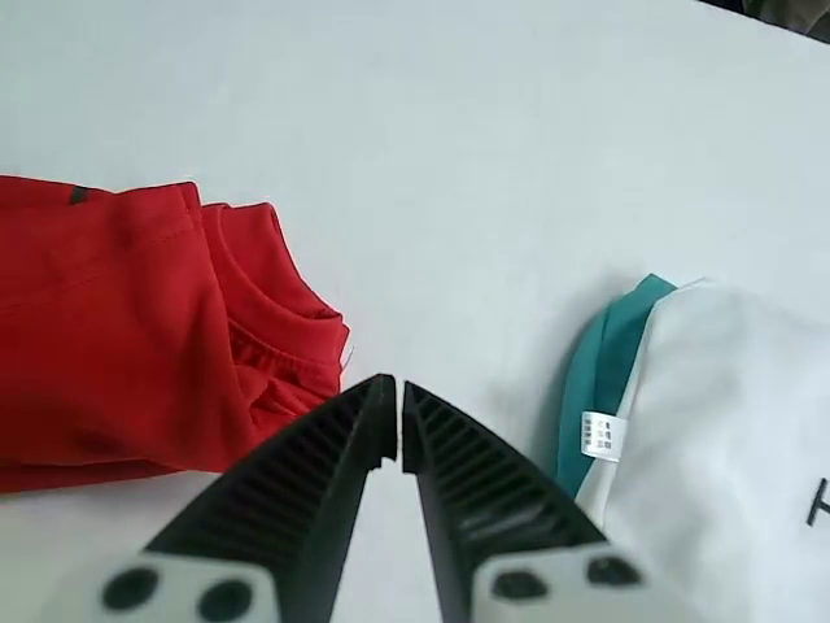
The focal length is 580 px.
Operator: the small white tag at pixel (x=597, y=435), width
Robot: 1.4 cm
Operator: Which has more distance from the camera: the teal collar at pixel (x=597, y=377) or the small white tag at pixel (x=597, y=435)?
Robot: the teal collar
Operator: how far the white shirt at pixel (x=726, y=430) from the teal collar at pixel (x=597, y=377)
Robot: 5.0 cm
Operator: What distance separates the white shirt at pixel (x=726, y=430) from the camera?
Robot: 19.4 cm
